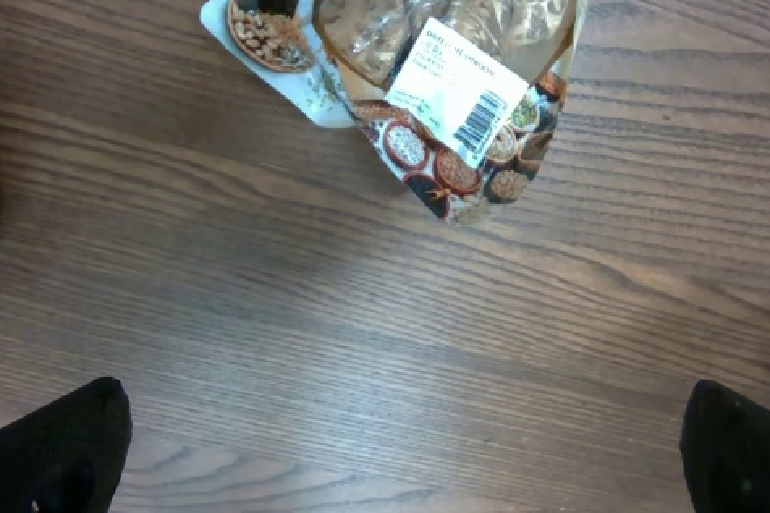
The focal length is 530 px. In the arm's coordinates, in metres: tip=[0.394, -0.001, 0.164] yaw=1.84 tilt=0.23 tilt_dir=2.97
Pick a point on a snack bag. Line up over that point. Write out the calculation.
Snack bag: at (408, 26)
Where the gripper would land: (362, 205)
Offset right in the image ≈ 0.016 m
Offset up in the image ≈ 0.080 m
Image right, in the arm's axes = (cos(yaw), sin(yaw)) = (cos(1.84), sin(1.84)) = (-0.266, 0.964)
Image up, in the arm's axes = (-sin(yaw), cos(yaw)) = (-0.964, -0.266)
Move = offset right × image right + offset up × image up = 0.016 × (-0.266, 0.964) + 0.080 × (-0.964, -0.266) = (-0.081, -0.006) m
Goal = tip + move = (0.394, -0.001) + (-0.081, -0.006) = (0.313, -0.007) m
Distance to move = √((-0.081)² + (-0.006)²) = 0.081 m
Lined up to begin with (within 0.02 m)? 0.081 ≥ 0.02, so no
